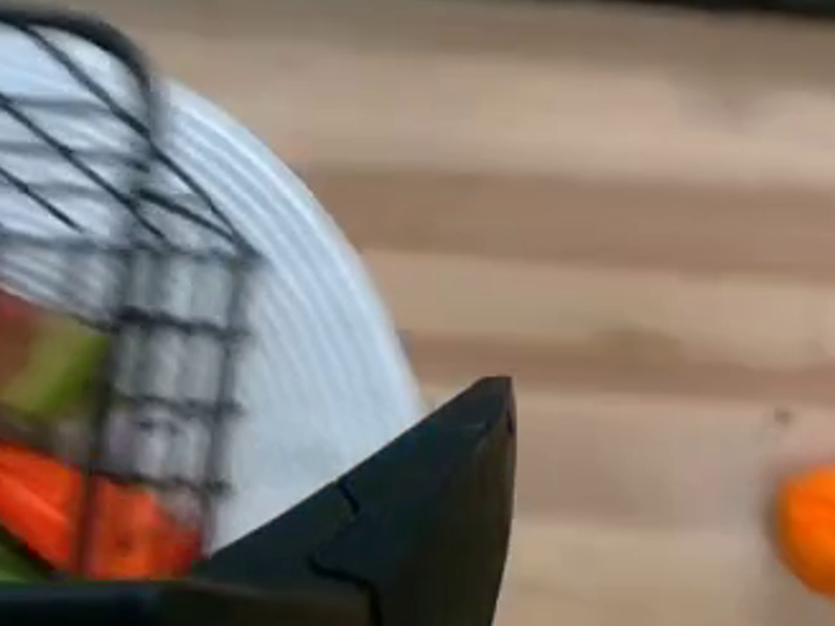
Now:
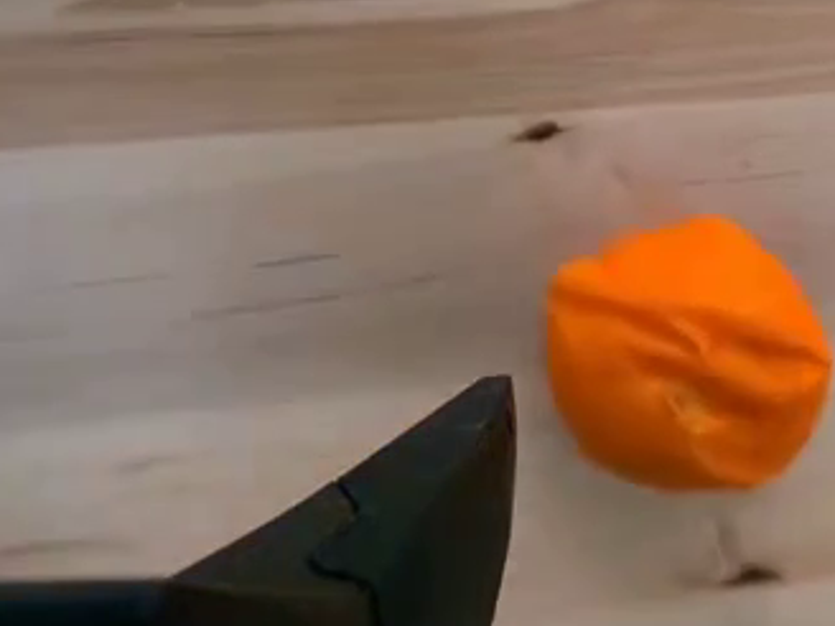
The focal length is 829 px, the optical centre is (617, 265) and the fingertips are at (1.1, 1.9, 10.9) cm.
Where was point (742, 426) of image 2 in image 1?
out of view
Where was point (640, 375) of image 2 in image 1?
[829, 534]
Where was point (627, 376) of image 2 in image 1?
[824, 535]
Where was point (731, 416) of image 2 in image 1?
out of view
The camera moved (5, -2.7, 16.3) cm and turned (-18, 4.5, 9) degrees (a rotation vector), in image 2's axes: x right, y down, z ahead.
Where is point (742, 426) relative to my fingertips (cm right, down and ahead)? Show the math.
Same point in image 1: out of view, so can't triangulate
Depth: about 12.5 cm
Right of the camera = (x - centre x) * depth / focal length = (742 - 617) * 12.5 / 829 = 1.9 cm
Down from the camera = (y - centre y) * depth / focal length = (426 - 265) * 12.5 / 829 = 2.4 cm
Offset = (right, down, depth) - fingertips = (1.9, 2.4, 12.5) - (1.1, 1.9, 10.9) = (0.8, 0.5, 1.6) cm
Would the fingertips close on that exact spot? maybe
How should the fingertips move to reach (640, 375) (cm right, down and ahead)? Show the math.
Same point in image 1: (829, 534)
Lens distortion: small
With the camera's turn undone = (829, 534) rotated by (18, -4.5, -9) degrees = (770, 235)
Parallax in y = 235 - 375 = -140 px
Pixels from centre = 235 - 265 = -30 px
Depth = (focal length * move down - pixels from centre * move ahead) / parallax = (829 * (-2.7) - (-30) * 16.3) / (-140) = (-2238.3 - (-489)) / (-140) = -1749.3 / (-140) = 12.5 cm
Right of the camera = (x - centre x) * depth / focal length = (640 - 617) * 12.5 / 829 = 0.3 cm
Down from the camera = (y - centre y) * depth / focal length = (375 - 265) * 12.5 / 829 = 1.7 cm
Offset = (right, down, depth) - fingertips = (0.3, 1.7, 12.5) - (1.1, 1.9, 10.9) = (-0.8, -0.2, 1.6) cm
Would the fingertips close on that exact spot? no
